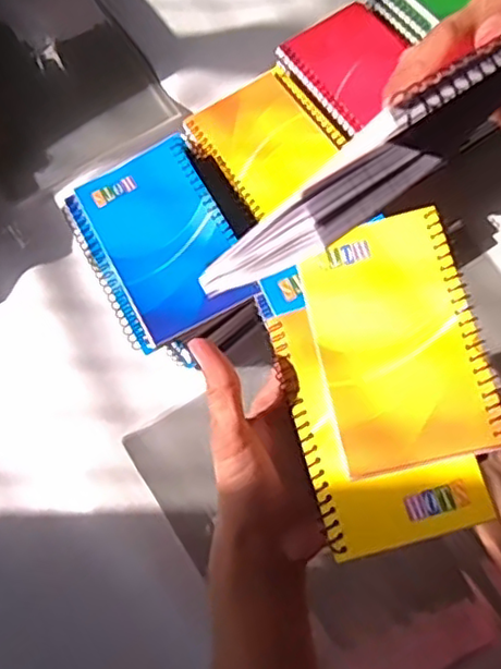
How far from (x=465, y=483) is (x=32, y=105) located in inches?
19.76

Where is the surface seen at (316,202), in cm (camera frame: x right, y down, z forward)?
(1.7, -3.6, 18.0)

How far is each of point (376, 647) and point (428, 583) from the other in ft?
0.19

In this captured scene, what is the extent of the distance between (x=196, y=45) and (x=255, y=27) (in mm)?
58

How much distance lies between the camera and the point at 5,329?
540 millimetres

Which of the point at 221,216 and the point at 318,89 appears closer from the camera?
the point at 221,216

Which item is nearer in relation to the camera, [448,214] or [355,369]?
[355,369]

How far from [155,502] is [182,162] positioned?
0.798ft

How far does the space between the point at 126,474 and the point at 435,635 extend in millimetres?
243

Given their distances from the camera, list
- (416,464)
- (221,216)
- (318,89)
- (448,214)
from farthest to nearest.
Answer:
(448,214) → (318,89) → (221,216) → (416,464)

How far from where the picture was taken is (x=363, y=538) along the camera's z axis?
1.126 ft

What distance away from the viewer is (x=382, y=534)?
1.123ft

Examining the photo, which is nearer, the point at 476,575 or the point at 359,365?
the point at 359,365

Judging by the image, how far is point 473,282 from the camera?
1.804 ft

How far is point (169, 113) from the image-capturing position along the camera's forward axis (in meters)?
0.59

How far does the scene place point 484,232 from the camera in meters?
0.57

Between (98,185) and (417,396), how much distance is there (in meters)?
0.26

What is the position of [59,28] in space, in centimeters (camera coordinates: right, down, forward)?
(-18.4, -29.5, 63.9)

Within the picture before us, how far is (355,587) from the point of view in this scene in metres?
0.49

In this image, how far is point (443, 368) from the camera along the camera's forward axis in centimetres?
34.8

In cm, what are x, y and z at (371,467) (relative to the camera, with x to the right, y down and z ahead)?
(6.1, 6.6, 34.7)

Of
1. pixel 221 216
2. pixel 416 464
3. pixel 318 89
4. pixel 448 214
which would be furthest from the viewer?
pixel 448 214

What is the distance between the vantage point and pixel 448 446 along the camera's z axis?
0.34 meters
